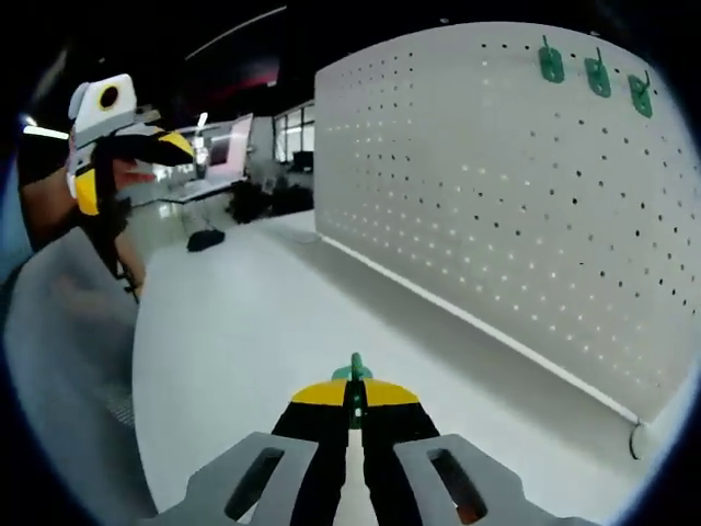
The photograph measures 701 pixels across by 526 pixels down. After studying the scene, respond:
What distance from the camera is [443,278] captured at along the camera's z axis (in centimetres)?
28.2

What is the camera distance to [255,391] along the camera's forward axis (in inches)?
6.81

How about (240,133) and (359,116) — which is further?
(240,133)

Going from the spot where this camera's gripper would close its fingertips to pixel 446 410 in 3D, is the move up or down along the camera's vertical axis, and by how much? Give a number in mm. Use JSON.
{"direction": "down", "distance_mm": 64}

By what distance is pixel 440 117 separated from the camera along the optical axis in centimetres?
21.0

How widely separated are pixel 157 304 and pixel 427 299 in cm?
40.8

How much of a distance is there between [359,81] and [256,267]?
355mm

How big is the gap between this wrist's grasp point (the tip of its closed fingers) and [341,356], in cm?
9.9

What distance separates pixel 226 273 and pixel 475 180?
39.0cm

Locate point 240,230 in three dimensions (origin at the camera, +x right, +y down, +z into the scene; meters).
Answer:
(-0.300, -0.107, 0.553)

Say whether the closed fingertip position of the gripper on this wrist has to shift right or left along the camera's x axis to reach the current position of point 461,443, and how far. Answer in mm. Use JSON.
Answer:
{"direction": "right", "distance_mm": 20}

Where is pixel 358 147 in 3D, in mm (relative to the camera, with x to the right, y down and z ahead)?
(6, -194, 327)

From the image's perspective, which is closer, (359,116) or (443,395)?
(443,395)

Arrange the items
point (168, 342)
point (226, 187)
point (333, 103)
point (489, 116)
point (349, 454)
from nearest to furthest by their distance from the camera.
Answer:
1. point (349, 454)
2. point (489, 116)
3. point (168, 342)
4. point (333, 103)
5. point (226, 187)

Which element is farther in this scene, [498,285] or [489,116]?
[498,285]

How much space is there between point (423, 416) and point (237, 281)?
1.124 feet

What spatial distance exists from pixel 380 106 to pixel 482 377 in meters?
0.359

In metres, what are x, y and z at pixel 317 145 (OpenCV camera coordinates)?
(-0.075, -0.251, 0.410)

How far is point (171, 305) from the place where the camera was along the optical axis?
10.36 inches

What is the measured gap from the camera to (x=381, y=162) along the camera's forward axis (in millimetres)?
304

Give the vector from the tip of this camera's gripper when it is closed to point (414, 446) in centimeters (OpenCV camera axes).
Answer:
(0.6, -0.5, -7.6)

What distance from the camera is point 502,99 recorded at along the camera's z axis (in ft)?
0.480

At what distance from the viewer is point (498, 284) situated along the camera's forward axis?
221 mm

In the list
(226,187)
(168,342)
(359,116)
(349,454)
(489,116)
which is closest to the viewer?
(349,454)

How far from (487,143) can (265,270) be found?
365mm

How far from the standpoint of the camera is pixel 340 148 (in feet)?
1.189

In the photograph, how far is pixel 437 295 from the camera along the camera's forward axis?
29.7 cm
